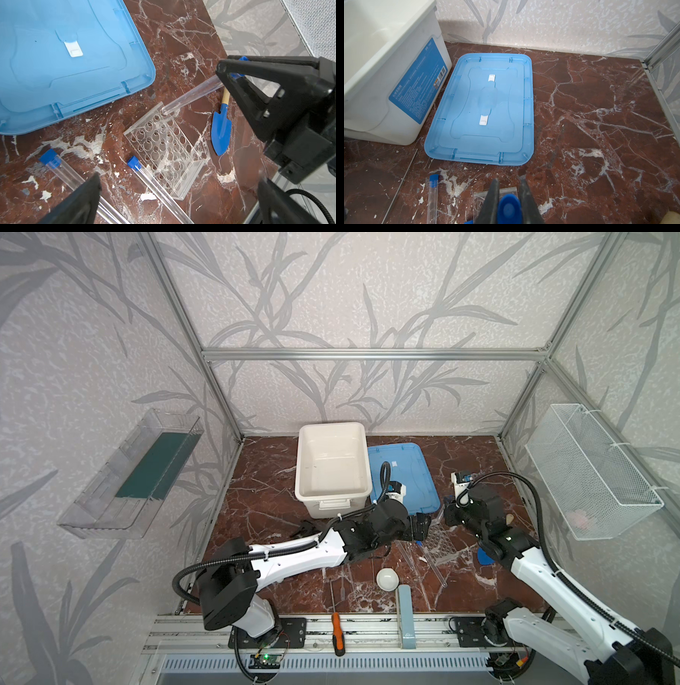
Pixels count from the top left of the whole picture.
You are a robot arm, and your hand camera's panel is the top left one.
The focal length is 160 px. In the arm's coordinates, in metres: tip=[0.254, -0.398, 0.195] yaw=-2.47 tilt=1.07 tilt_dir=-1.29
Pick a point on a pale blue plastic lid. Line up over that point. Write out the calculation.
Pale blue plastic lid: pixel (23, 38)
Going straight down, the gripper lands at: (102, 186)
Error right in the picture ≈ -0.141 m
Error up in the picture ≈ 0.175 m
Picture right, in the arm's axes = (cos(yaw), sin(yaw)) = (cos(-2.47), sin(-2.47)) = (-0.783, -0.622)
Picture up, in the arm's axes = (-sin(yaw), cos(yaw)) = (0.622, -0.783)
Move = error right × picture right + error up × picture up = -0.141 × (-0.783, -0.622) + 0.175 × (0.622, -0.783) = (0.219, -0.049) m
Goal = tip + move = (0.254, -0.398) + (0.219, -0.049) = (0.473, -0.447) m
Length of the move = √(0.219² + (-0.049)²) = 0.224 m
Lined up before the move (within 0.02 m)? 0.224 ≥ 0.02, so no
